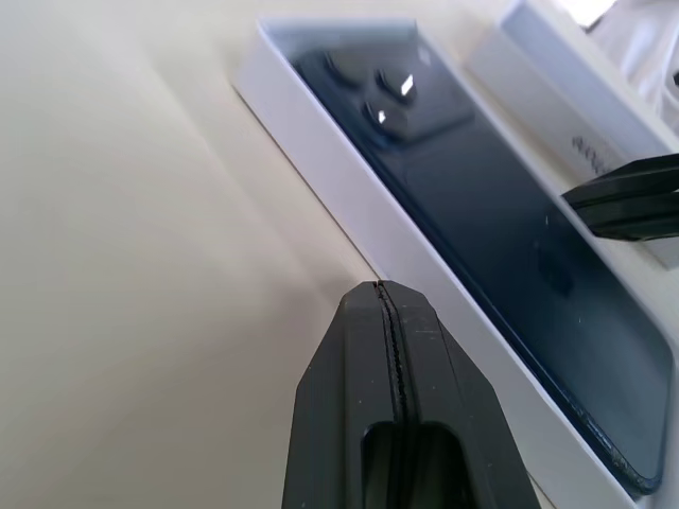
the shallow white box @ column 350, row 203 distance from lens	114 millimeters
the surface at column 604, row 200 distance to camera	175 millimeters
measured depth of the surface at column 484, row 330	102 millimeters
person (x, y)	can't see any person
